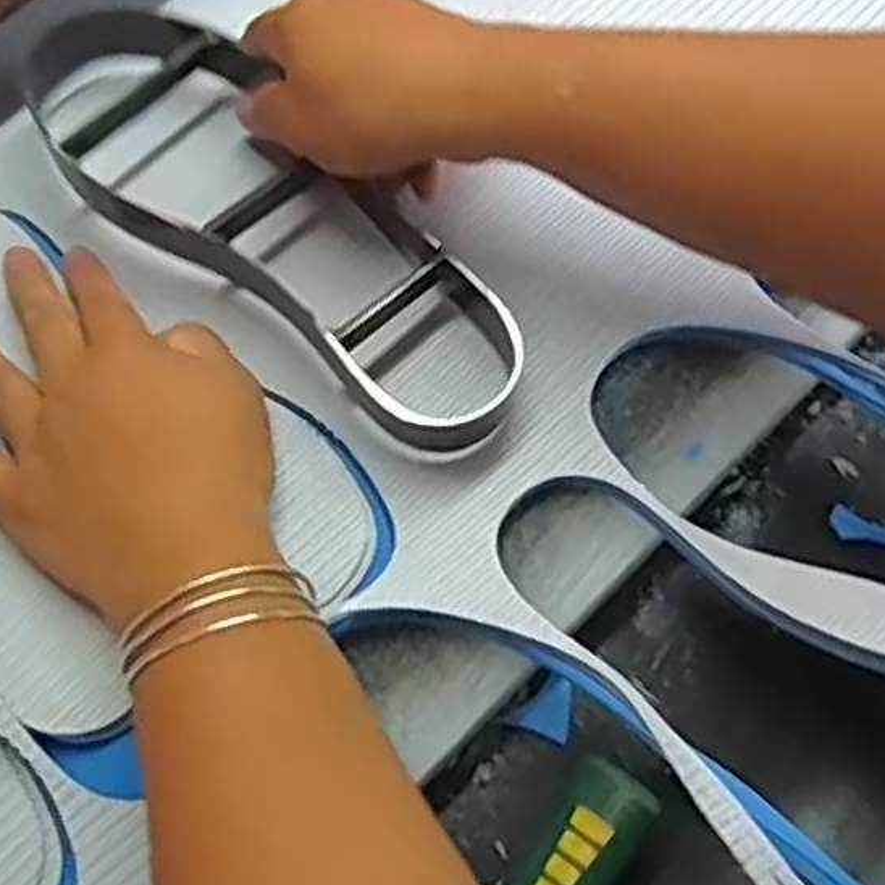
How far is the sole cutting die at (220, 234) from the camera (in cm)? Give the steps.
Edges: (45, 33), (516, 393)
Actual span: about 23.6 cm
Span in the image = sqrt((516 - 45)^2 + (393 - 33)^2) = 593 px
Focal length: about 1090 px
Distance from the camera = focal length * actual span / span in the image = 1090 * 23.6 / 593 = 43.4 cm
